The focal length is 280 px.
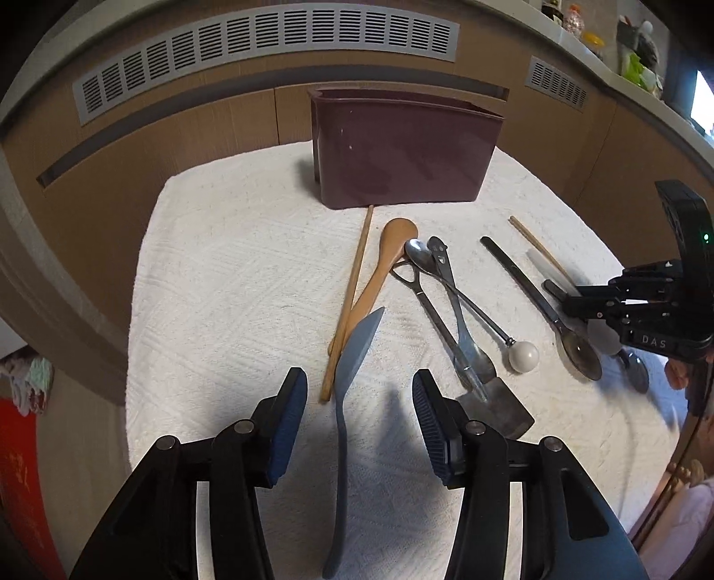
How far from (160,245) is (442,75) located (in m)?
0.482

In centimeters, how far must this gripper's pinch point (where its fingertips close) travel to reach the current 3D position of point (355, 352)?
2.9

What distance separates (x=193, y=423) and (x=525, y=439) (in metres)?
0.203

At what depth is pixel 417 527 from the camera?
0.106 metres

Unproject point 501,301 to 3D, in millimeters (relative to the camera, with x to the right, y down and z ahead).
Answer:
(114, 0, 197)

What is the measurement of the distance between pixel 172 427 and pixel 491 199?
0.375 metres

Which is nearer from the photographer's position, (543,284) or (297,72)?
(543,284)

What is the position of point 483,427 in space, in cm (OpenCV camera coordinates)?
(4.0, 4.0, 7.5)

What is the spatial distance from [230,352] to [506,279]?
8.71 inches

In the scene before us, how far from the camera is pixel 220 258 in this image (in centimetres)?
20.6

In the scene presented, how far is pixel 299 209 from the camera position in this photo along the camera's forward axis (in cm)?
24.9

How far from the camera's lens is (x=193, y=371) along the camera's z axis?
14.9cm

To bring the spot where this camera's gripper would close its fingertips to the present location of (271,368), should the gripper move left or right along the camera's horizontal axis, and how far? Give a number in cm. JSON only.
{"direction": "left", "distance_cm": 5.2}

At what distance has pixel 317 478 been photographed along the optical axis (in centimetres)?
12.1

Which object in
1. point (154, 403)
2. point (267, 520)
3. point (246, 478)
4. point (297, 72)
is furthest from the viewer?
point (297, 72)

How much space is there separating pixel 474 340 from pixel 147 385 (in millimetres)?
226

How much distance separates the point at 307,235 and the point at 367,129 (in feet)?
0.341

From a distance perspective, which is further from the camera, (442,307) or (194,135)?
(194,135)

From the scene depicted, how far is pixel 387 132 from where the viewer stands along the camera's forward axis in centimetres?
19.6

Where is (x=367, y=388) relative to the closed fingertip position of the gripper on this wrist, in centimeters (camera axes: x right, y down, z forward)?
(0.6, 1.6, 2.3)

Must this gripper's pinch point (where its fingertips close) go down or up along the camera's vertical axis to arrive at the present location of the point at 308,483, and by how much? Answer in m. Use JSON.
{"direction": "down", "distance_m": 0.060}

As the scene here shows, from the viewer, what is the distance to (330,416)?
142 mm

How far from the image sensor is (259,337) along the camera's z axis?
0.168 meters

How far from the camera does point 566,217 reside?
29.0cm

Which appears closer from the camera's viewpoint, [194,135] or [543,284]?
[543,284]

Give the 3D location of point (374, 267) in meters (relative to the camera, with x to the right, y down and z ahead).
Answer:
(0.013, -0.026, 0.209)

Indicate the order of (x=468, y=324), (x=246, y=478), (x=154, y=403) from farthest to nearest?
(x=468, y=324) > (x=154, y=403) > (x=246, y=478)
